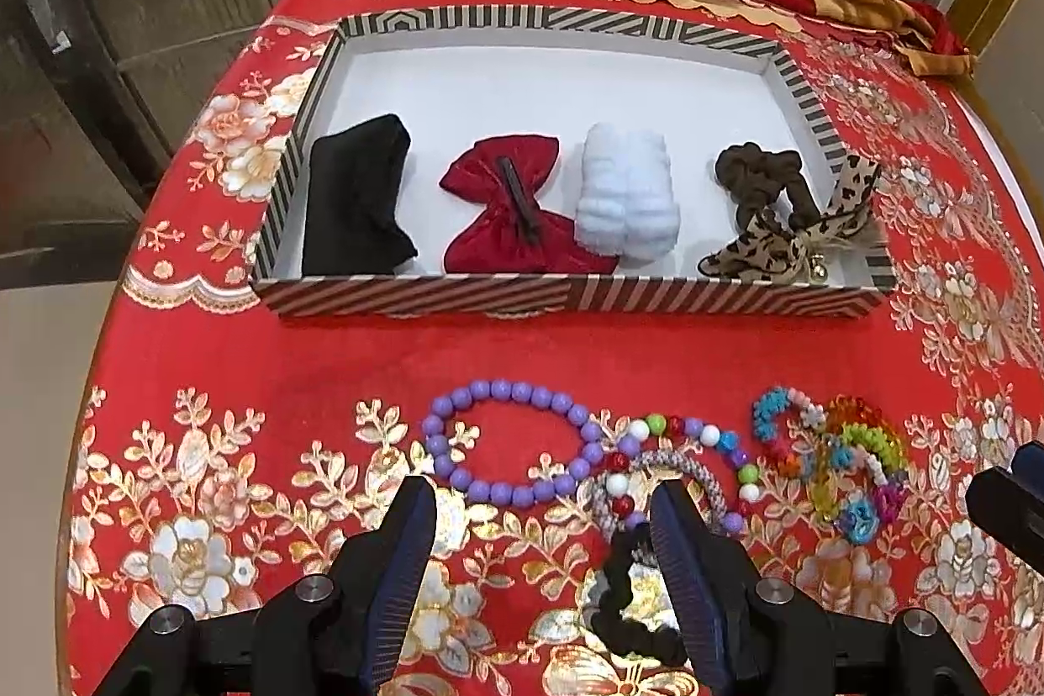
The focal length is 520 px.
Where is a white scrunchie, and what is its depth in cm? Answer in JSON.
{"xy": [629, 212], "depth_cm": 22.9}
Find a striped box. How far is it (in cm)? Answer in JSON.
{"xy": [320, 295], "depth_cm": 21.9}
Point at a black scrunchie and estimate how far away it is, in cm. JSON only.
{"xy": [624, 636], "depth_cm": 19.3}
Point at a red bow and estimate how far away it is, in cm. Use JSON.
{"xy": [512, 238], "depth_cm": 24.4}
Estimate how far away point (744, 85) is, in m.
0.332
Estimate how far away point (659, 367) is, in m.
0.244
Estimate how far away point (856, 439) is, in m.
0.230
